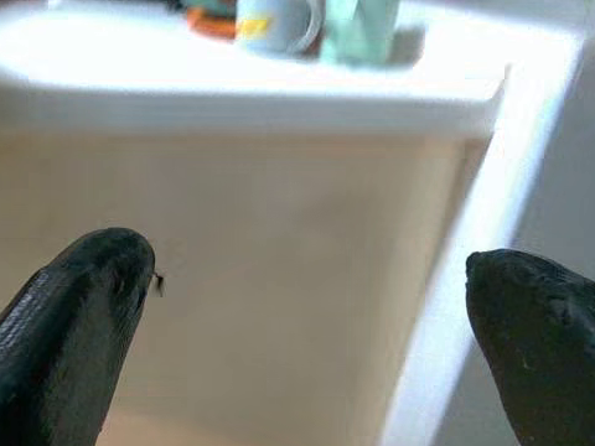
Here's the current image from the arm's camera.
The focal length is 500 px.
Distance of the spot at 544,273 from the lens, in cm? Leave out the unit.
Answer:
8.4
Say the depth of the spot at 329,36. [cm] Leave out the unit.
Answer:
47.6
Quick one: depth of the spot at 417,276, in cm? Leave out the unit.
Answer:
53.3
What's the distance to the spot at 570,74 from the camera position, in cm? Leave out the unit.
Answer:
37.0
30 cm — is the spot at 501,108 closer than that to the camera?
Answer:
no
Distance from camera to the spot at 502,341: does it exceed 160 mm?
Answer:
no
